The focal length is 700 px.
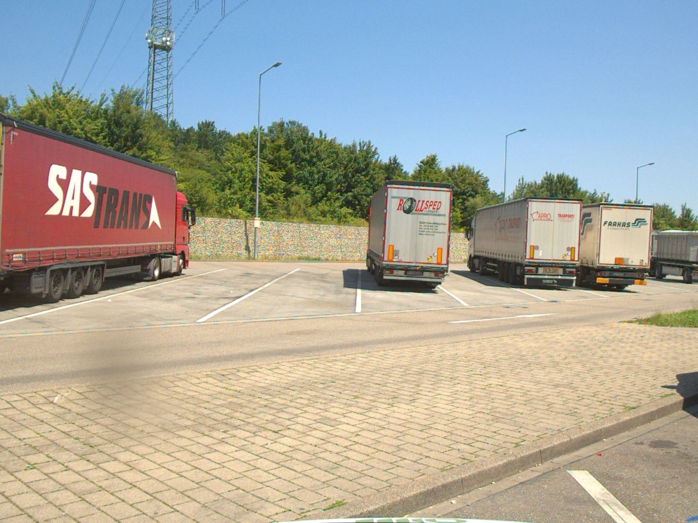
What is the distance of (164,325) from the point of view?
14.8 metres

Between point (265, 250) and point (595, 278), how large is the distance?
950 inches

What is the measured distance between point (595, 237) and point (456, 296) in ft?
37.4

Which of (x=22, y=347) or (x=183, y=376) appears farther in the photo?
(x=22, y=347)

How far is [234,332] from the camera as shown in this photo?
13473 mm

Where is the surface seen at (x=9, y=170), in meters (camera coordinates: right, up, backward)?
(-7.18, 1.84, -15.16)

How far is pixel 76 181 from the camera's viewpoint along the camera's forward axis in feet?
60.8

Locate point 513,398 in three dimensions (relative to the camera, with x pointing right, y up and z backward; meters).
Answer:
(1.67, -1.32, -7.10)

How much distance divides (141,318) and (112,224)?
253 inches

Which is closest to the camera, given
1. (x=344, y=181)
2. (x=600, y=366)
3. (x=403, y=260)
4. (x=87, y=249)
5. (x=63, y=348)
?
(x=600, y=366)

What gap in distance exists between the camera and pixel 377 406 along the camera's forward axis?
6.55 meters

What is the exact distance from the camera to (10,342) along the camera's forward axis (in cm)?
1161

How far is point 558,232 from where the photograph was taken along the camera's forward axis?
31.8 metres

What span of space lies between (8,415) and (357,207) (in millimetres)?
53678

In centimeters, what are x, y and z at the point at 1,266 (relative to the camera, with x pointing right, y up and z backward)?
(-725, -10, -1495)

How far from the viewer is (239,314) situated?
57.1 feet

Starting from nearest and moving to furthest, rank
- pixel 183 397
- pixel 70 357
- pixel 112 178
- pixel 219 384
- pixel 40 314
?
1. pixel 183 397
2. pixel 219 384
3. pixel 70 357
4. pixel 40 314
5. pixel 112 178

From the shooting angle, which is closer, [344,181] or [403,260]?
[403,260]

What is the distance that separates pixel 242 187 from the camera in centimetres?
5122

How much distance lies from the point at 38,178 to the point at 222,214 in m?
33.3

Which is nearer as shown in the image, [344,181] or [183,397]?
[183,397]

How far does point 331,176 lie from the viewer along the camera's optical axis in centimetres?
5787

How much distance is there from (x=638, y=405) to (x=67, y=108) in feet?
142
